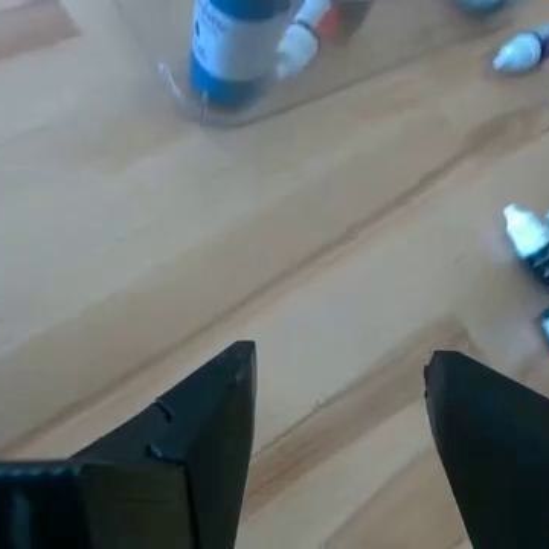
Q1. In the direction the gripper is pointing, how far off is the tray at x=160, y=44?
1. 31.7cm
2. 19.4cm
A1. 2.

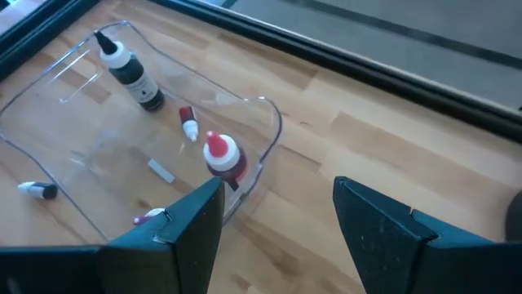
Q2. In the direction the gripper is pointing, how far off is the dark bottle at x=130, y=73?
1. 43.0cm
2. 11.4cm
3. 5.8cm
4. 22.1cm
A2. 4.

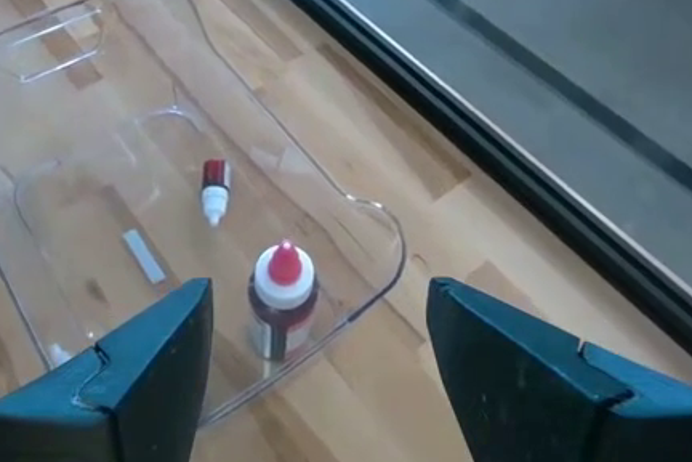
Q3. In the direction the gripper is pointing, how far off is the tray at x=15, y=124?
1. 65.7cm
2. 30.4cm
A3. 2.

